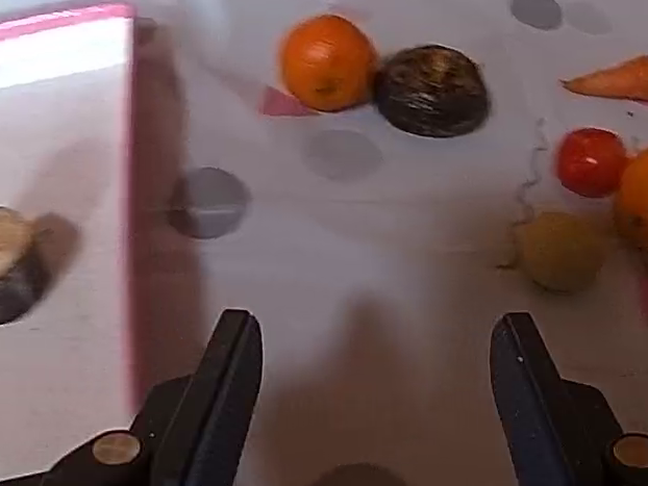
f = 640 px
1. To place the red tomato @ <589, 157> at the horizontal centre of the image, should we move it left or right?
Left.
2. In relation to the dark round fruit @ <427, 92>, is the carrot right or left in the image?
Right.
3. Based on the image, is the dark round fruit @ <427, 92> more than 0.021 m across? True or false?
True.
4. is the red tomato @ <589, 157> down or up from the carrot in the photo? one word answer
Down.
